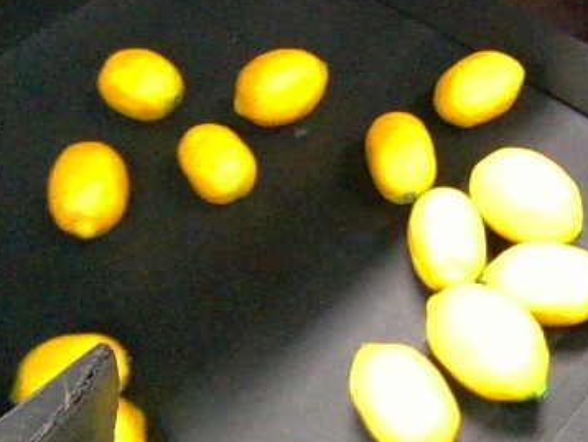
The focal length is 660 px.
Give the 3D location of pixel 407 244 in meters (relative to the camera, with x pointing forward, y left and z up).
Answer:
(0.523, -0.092, -0.019)

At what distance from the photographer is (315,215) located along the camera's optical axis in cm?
56.4

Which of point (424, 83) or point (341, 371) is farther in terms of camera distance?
point (424, 83)

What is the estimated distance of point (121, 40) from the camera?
75.2cm

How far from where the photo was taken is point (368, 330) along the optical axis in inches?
19.35

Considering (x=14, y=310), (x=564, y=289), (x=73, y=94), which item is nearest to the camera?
(x=564, y=289)

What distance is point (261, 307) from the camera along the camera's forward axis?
1.716ft

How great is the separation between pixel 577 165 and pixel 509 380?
24.5cm

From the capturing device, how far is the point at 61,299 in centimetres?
55.2

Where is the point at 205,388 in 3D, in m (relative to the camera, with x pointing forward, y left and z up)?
(0.490, 0.065, -0.124)

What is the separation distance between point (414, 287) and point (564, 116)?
9.26 inches

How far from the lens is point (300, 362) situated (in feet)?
1.602

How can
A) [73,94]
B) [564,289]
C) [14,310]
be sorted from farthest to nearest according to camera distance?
1. [73,94]
2. [14,310]
3. [564,289]

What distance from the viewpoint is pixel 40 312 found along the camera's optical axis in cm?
54.7

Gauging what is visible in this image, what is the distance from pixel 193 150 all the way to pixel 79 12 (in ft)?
1.073

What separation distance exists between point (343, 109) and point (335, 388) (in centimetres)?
28.1

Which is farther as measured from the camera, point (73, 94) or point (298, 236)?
point (73, 94)

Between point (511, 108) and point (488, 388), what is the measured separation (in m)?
0.306

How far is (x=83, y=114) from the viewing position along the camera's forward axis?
2.237 feet

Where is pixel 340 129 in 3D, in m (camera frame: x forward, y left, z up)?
(0.619, -0.044, 0.086)

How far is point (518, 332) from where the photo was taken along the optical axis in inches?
16.11

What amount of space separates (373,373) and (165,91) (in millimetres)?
350
